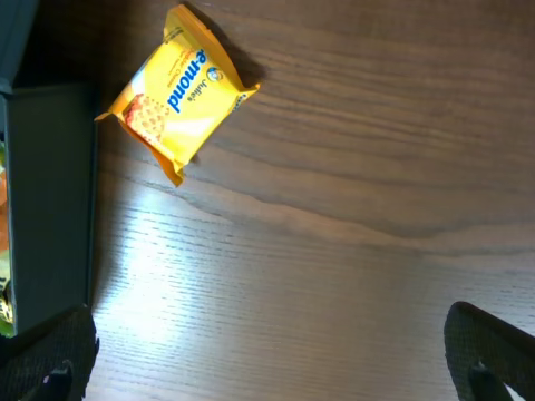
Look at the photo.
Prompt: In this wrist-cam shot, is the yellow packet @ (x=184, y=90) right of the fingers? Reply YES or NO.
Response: NO.

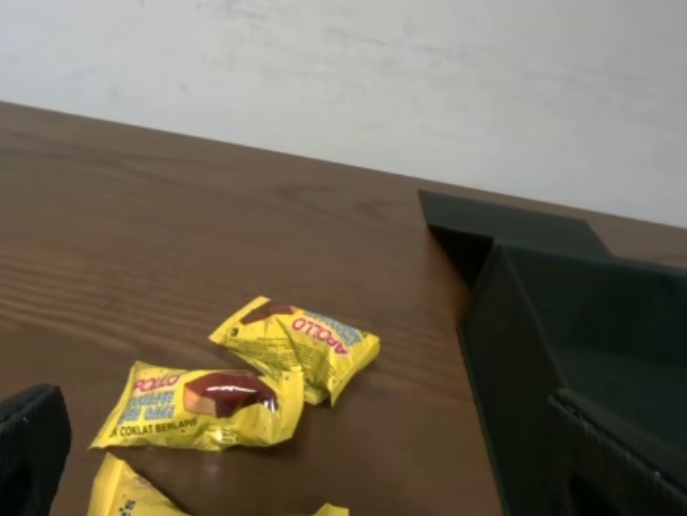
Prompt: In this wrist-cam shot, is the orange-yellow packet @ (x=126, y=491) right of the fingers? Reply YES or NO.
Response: NO.

